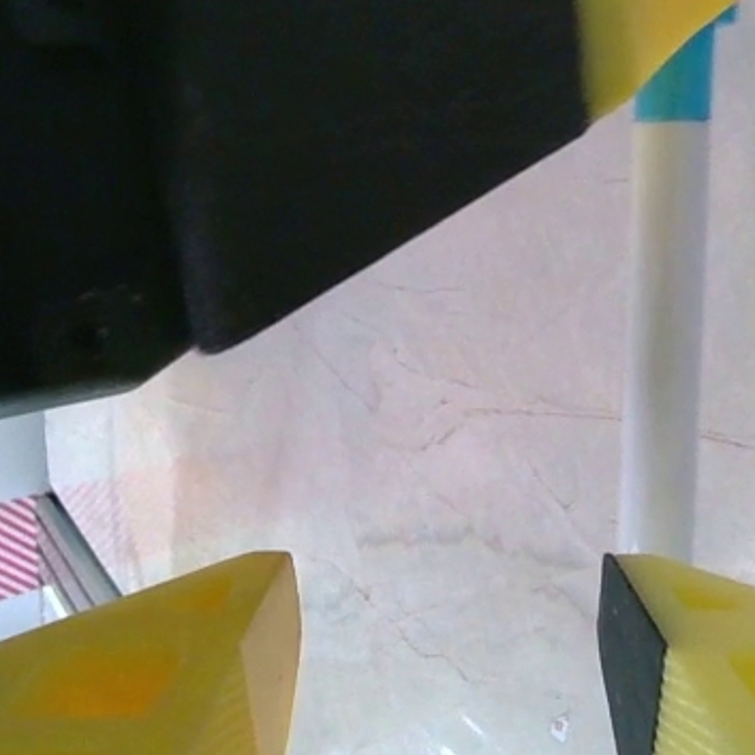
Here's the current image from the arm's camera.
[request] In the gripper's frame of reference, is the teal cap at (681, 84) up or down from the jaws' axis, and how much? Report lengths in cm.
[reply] 5.1 centimeters up
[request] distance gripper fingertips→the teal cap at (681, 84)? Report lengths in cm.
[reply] 6.2 centimeters
